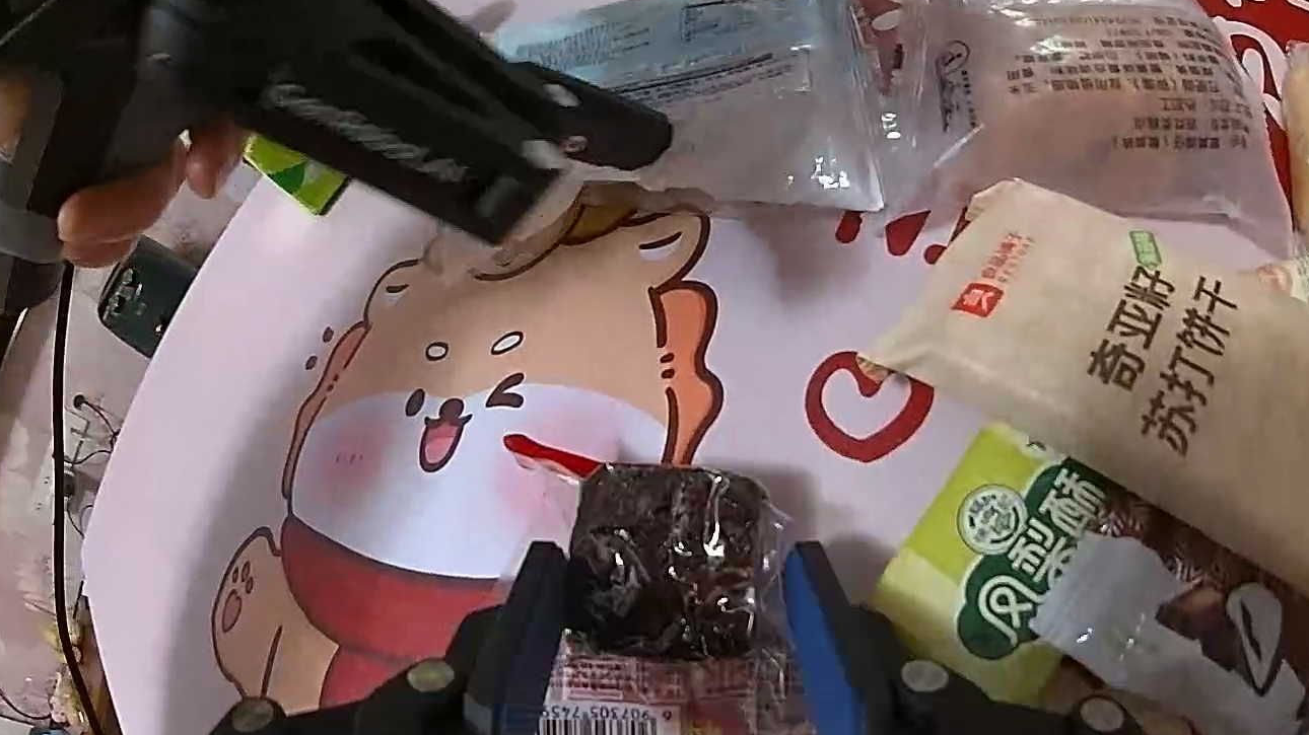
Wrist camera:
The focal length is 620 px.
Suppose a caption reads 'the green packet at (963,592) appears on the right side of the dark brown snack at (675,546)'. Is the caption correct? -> yes
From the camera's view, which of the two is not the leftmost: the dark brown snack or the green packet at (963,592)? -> the green packet
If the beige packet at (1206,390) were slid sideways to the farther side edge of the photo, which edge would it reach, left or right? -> left
